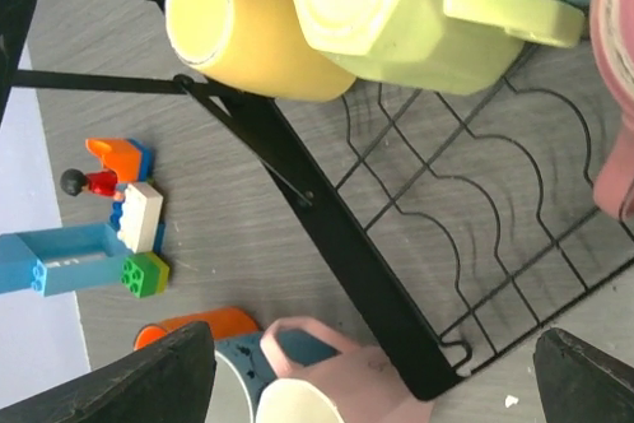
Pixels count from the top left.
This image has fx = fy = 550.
If the light blue cup at (242, 370) were knocked directly away from the pink cup at (340, 414), would it slide toward the left or right edge of the picture?
left
If the orange cup at (234, 316) were pushed straight away from the pink cup at (340, 414), which way would it move from the camera's view, right or left?
left
